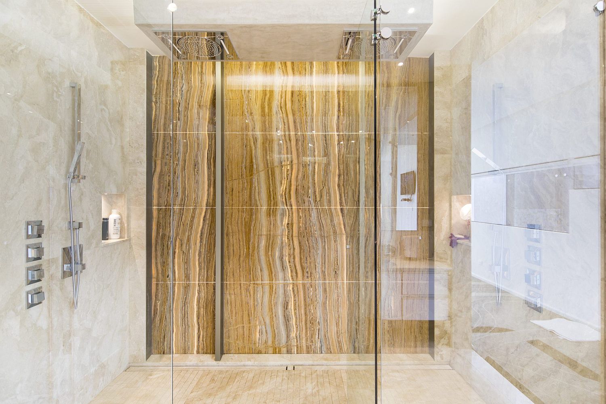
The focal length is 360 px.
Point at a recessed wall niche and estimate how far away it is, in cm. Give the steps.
Position in the image: (107, 211)
Edge pixels: (112, 243), (114, 194)
Size in pixels = √((114 - 112)² + (243 - 194)²) = 49 px
Physical size ≈ 30.4 cm
Depth = focal length × physical size / size in pixels = 360 × 30.4 / 49 = 223.3 cm
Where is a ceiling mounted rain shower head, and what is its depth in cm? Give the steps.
Position in the image: (198, 45)
Edge pixels: (156, 34), (235, 50)
Size in pixels = √((235 - 156)² + (50 - 34)²) = 81 px
Physical size ≈ 55.9 cm
Depth = focal length × physical size / size in pixels = 360 × 55.9 / 81 = 248.4 cm
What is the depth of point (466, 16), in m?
1.69
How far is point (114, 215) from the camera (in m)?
2.22
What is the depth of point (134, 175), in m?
2.29
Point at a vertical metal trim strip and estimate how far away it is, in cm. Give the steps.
Position in the image: (219, 214)
Edge pixels: (217, 360), (221, 52)
Size in pixels = √((221 - 217)² + (360 - 52)²) = 308 px
Physical size ≈ 253.7 cm
Depth = focal length × physical size / size in pixels = 360 × 253.7 / 308 = 296.5 cm
